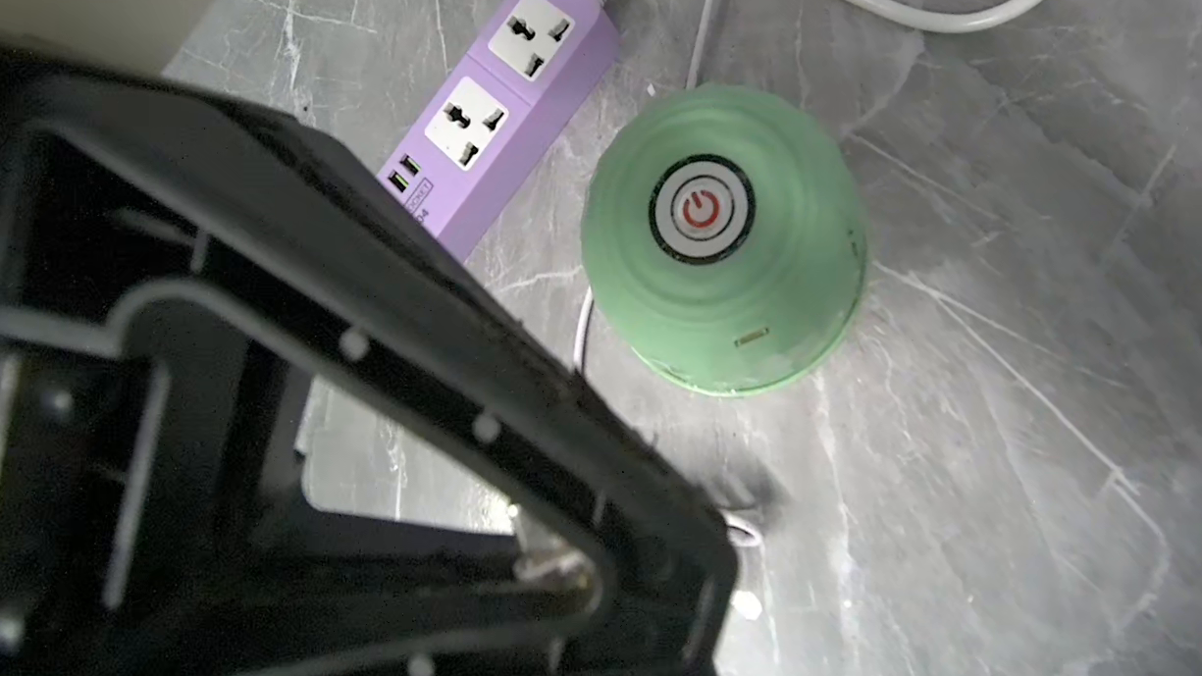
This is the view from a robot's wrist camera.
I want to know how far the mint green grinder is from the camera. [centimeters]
18.0 cm.
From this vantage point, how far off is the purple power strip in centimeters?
30.9 cm.
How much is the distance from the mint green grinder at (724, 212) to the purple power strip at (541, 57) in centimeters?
16.1 cm.
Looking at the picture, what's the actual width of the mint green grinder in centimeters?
7.7 cm.
